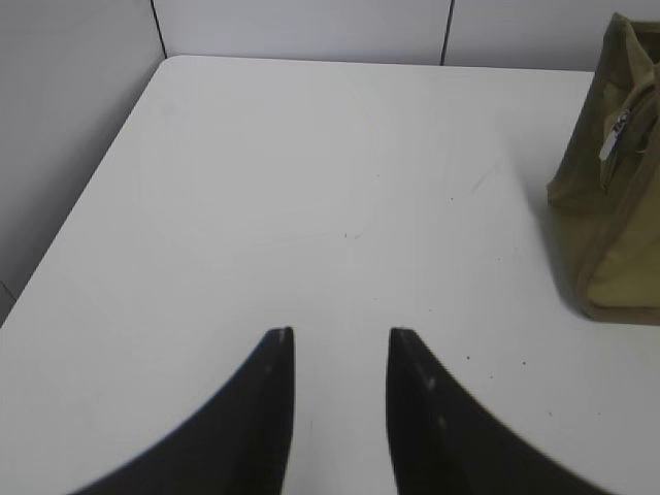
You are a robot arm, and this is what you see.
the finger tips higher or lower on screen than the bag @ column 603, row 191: lower
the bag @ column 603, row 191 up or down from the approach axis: down
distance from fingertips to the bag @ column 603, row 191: 0.370 meters
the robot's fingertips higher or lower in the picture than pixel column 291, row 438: higher
